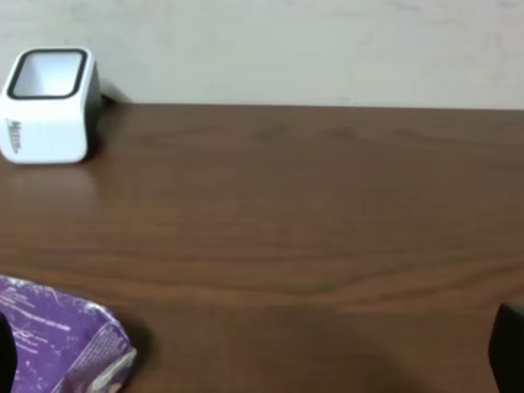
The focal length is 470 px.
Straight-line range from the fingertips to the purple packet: 15 cm.
